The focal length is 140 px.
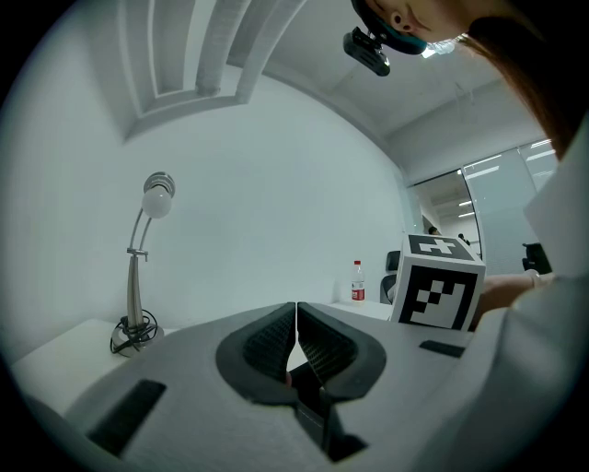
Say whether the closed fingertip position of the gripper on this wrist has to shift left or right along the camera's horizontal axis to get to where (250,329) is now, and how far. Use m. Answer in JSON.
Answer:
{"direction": "left", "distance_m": 0.032}

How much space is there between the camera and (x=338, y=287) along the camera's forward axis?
0.73 m

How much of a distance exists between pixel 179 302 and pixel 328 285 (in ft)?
2.16

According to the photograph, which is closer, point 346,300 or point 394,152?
point 346,300

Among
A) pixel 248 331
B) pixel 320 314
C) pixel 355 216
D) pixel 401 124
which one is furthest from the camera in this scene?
pixel 401 124

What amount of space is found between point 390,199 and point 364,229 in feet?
2.46

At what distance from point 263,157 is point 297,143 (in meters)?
0.28

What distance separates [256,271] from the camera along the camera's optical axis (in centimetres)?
52.8

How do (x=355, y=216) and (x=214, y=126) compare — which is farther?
(x=355, y=216)

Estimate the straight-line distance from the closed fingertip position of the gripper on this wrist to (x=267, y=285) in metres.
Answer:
0.47

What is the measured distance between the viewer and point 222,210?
498 millimetres

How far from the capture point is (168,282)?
1.198 ft

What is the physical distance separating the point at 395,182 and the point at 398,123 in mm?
1782

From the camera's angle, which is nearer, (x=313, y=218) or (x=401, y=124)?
(x=313, y=218)

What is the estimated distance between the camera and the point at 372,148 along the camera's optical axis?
137.3 cm

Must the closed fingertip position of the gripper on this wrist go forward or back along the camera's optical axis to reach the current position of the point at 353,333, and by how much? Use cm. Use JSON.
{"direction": "back", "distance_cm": 5.1}

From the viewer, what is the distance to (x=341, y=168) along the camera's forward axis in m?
0.94

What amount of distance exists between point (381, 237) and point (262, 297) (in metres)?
1.04

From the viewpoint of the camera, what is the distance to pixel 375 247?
99.2 cm

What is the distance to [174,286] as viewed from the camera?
14.66 inches

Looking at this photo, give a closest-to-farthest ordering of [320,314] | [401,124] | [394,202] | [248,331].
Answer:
1. [248,331]
2. [320,314]
3. [394,202]
4. [401,124]

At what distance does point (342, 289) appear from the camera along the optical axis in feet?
2.45

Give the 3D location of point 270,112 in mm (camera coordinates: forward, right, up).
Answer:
(697, -161, 769)

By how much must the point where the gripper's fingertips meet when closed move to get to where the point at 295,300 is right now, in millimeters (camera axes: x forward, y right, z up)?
(482, -8, -236)

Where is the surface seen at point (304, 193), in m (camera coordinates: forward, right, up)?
(0.713, 0.044, 0.224)

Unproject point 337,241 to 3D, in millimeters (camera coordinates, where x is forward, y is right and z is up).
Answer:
(780, 238, -31)

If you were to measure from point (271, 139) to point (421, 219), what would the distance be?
2.49 meters
